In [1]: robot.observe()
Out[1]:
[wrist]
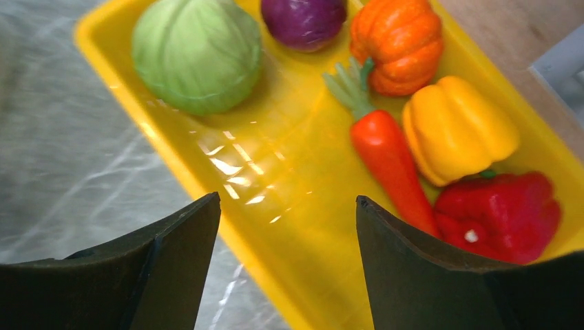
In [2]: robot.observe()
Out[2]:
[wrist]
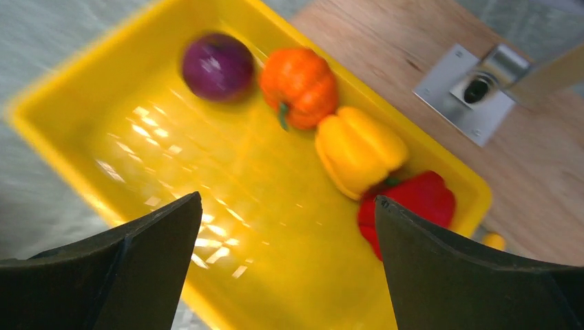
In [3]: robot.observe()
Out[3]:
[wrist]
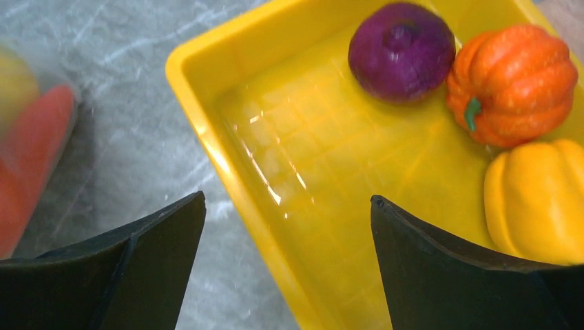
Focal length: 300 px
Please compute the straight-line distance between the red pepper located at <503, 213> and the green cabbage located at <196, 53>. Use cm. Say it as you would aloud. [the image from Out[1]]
Twenty-four centimetres
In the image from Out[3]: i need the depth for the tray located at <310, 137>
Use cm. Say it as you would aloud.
Twenty-five centimetres
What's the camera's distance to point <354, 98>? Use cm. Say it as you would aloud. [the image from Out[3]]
Twenty-six centimetres
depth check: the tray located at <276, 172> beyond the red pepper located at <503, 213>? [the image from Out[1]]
Yes
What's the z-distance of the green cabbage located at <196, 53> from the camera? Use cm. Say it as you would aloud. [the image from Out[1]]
Twenty centimetres
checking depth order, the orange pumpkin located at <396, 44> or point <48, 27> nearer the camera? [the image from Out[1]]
The orange pumpkin located at <396, 44>
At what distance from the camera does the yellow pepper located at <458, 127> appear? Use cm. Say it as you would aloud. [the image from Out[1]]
Twenty-two centimetres
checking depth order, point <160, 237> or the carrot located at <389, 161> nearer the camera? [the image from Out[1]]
Point <160, 237>
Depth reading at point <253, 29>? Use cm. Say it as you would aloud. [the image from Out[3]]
Twenty-one centimetres
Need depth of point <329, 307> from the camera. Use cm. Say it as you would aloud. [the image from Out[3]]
Twenty-three centimetres
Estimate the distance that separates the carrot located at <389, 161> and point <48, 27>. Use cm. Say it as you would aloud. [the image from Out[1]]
Thirty-five centimetres
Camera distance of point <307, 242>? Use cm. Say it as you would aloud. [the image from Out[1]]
Twenty-seven centimetres
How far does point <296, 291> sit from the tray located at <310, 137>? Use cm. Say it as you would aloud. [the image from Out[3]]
Thirteen centimetres
